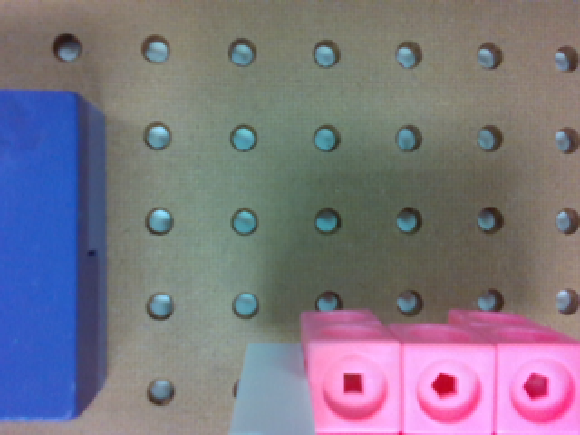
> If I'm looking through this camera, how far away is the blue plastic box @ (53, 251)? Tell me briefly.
The distance from the camera to the blue plastic box @ (53, 251) is 13.5 centimetres.
